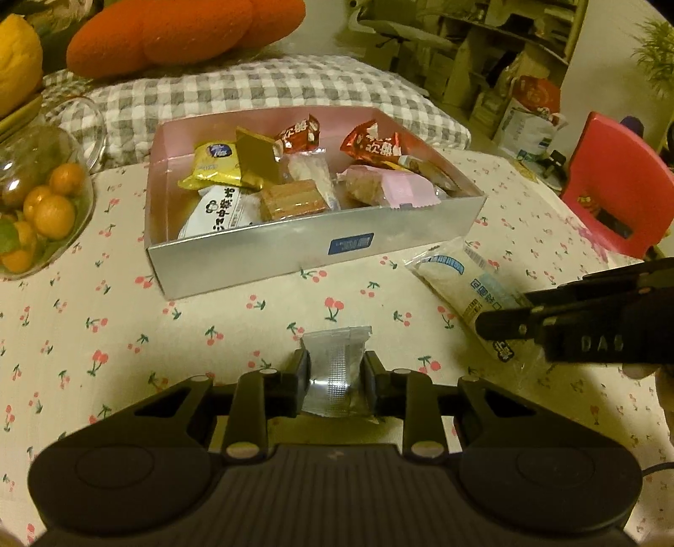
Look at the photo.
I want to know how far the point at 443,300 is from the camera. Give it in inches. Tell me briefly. 8.3 inches, roughly.
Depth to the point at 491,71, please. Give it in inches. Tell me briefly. Close to 54.7 inches.
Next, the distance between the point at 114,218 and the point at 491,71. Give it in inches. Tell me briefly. Somewhere around 81.1 inches.
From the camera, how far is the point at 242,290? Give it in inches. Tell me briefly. Estimated at 7.6 inches.
